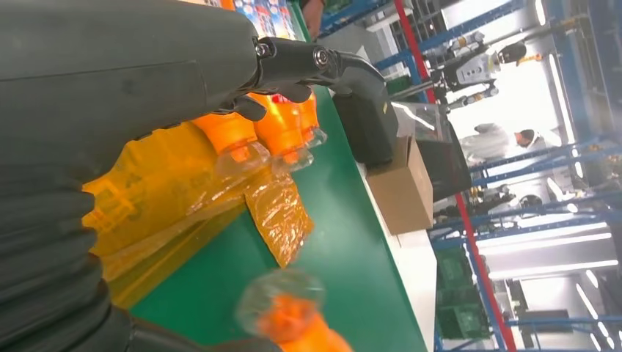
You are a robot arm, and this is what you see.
Which of the two, pixel (x=232, y=177) or pixel (x=232, y=314), is further from the camera? Return JSON.
Answer: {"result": "pixel (x=232, y=177)"}
Report the point-to-point distance between pixel (x=232, y=314) and pixel (x=232, y=177). I need it in centimetres. Return JSON.
Answer: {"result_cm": 16.6}
